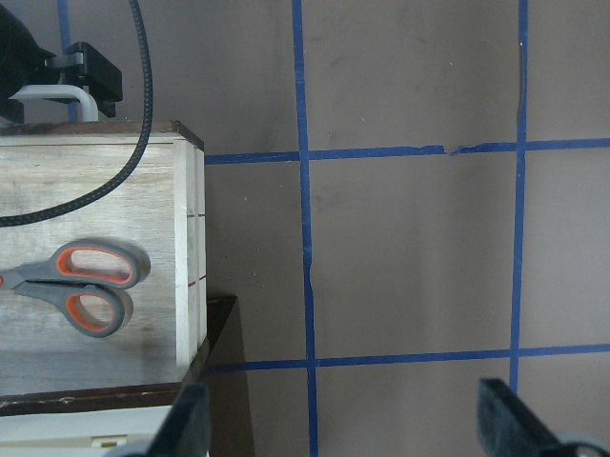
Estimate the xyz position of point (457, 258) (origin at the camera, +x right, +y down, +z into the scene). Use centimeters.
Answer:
(17.1, 3.2, 50.2)

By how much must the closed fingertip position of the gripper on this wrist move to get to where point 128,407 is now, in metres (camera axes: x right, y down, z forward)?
(-0.131, 0.061, 0.134)

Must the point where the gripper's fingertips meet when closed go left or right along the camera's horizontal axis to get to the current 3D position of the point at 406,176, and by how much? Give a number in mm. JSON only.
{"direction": "right", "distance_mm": 98}

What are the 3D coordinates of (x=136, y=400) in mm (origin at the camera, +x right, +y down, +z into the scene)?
(-113, 114, 295)

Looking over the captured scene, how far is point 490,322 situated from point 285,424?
270 mm

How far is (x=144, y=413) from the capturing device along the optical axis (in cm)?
28.9

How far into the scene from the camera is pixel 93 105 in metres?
0.345

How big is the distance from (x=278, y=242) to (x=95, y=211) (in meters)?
0.193

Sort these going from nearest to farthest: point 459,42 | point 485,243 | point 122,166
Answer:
point 122,166 → point 459,42 → point 485,243

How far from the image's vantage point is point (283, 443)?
20.91 inches

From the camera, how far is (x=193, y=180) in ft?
1.147

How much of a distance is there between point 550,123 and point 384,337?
30.0 centimetres

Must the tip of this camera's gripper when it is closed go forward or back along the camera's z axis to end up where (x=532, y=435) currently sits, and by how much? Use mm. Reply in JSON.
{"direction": "back", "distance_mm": 50}

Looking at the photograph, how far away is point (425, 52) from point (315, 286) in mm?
279

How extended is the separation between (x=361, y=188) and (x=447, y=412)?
289mm

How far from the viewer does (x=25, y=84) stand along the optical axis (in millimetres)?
333

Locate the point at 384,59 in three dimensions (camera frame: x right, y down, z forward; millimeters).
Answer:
(83, -181, 468)

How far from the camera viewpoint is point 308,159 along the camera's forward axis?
1.583 ft

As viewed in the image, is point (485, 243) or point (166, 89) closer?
point (166, 89)

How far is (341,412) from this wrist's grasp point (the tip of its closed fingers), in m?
0.401

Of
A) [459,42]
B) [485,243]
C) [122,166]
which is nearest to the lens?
[122,166]

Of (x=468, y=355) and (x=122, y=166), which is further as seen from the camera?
(x=468, y=355)

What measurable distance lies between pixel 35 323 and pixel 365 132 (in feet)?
1.190

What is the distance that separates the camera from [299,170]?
1.588ft

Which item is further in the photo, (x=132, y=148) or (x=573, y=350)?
(x=573, y=350)

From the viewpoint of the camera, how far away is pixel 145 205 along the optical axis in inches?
14.75

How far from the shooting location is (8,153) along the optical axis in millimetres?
371
